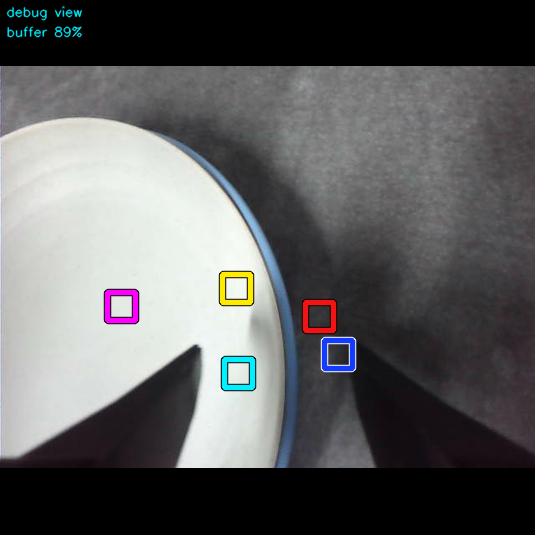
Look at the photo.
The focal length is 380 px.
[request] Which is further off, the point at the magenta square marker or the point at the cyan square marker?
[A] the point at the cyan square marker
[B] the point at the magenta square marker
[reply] [B] the point at the magenta square marker
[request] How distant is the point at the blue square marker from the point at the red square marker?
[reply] 1.5 centimetres.
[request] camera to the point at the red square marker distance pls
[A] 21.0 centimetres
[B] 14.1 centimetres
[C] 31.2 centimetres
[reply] [B] 14.1 centimetres
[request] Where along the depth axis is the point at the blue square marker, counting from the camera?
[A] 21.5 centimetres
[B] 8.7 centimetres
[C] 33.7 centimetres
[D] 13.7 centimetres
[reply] [D] 13.7 centimetres
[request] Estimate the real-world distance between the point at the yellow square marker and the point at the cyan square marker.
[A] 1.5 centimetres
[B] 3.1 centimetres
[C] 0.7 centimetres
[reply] [B] 3.1 centimetres
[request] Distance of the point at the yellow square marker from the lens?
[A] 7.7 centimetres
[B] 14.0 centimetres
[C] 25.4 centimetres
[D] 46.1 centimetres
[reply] [B] 14.0 centimetres
